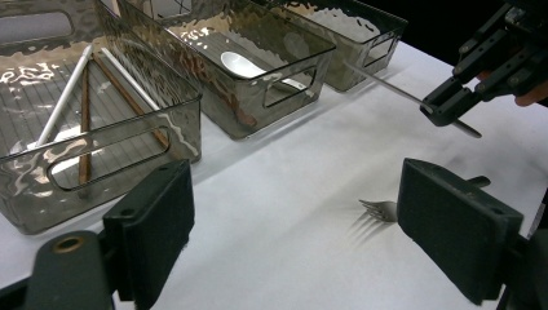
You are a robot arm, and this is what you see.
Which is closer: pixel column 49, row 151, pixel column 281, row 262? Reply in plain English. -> Pixel column 49, row 151, by the look of it.
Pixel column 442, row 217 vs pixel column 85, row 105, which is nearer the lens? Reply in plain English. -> Closer: pixel column 442, row 217
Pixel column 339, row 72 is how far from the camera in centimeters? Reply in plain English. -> Approximately 39.4 centimetres.
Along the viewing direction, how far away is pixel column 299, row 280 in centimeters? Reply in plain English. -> Approximately 21.4 centimetres.
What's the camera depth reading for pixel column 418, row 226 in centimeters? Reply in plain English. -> Roughly 8.5 centimetres from the viewpoint.
